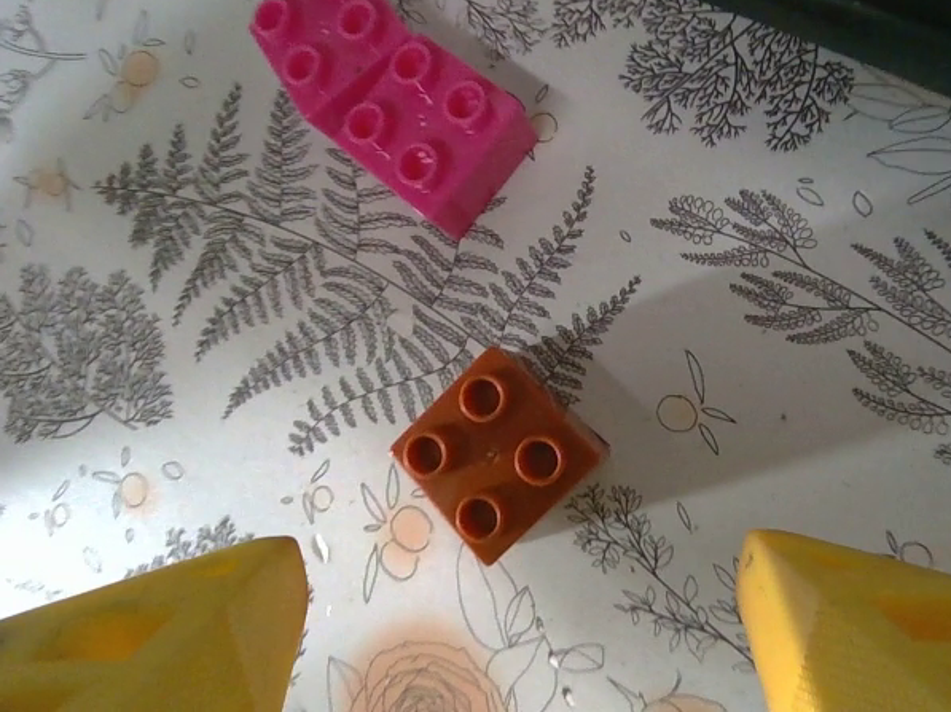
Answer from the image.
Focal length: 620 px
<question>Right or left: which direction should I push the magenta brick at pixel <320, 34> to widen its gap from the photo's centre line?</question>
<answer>left</answer>
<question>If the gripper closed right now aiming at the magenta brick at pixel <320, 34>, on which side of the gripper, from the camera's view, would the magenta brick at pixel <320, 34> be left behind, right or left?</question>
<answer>left</answer>
